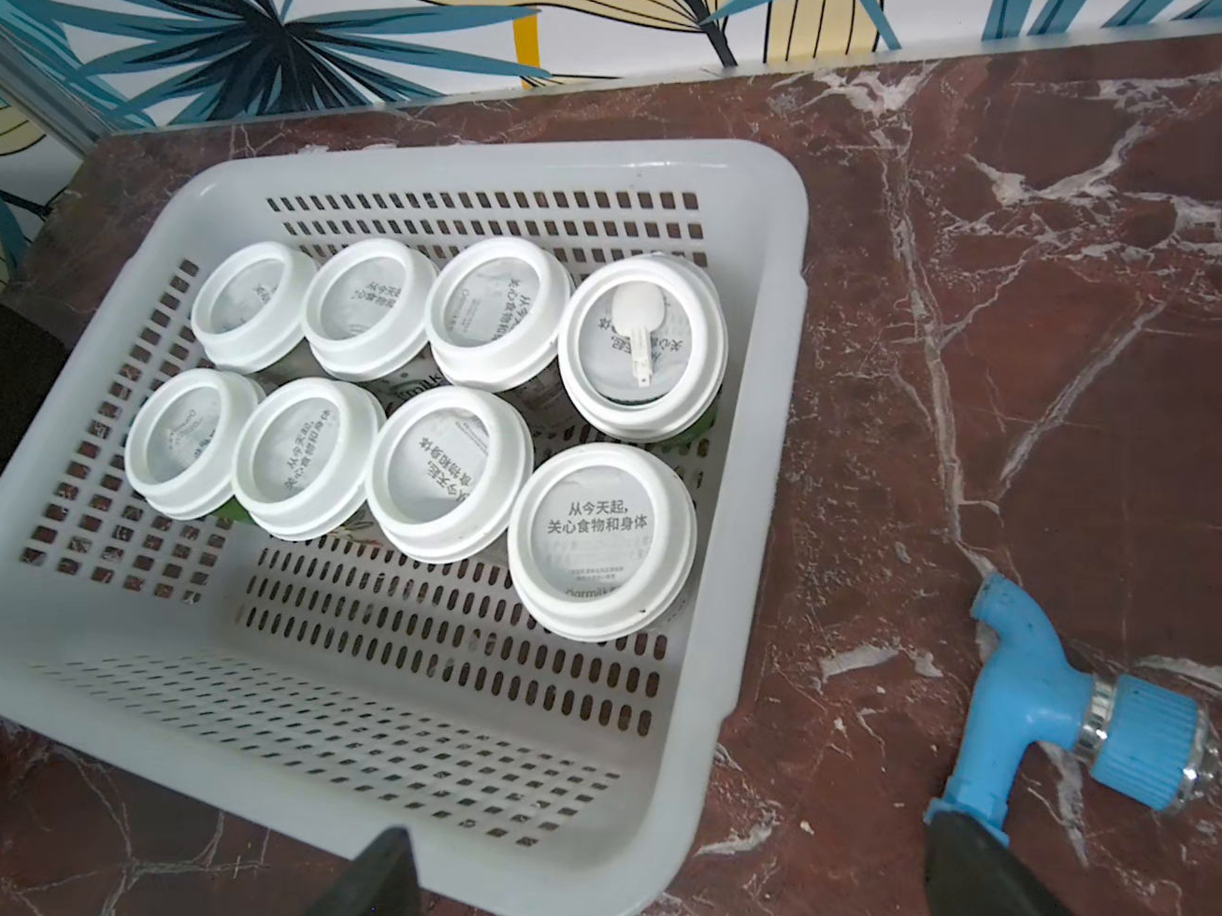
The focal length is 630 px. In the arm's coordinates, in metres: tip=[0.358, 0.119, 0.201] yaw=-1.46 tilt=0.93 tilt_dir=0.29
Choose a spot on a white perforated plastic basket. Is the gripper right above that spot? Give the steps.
White perforated plastic basket: at (779, 399)
Spot straight below the gripper: (780, 823)
Error right in the picture ≈ 0.016 m
Error up in the picture ≈ 0.119 m
Picture right, in the arm's axes = (cos(yaw), sin(yaw)) = (cos(-1.46), sin(-1.46)) = (0.111, -0.994)
Picture up, in the arm's axes = (-sin(yaw), cos(yaw)) = (0.994, 0.111)
Move = error right × picture right + error up × picture up = 0.016 × (0.111, -0.994) + 0.119 × (0.994, 0.111) = (0.120, -0.003) m
Goal = tip + move = (0.358, 0.119) + (0.120, -0.003) = (0.478, 0.116) m
Length of the move = √(0.120² + (-0.003)²) = 0.120 m
Lined up (within 0.02 m)? 0.120 ≥ 0.02, so no
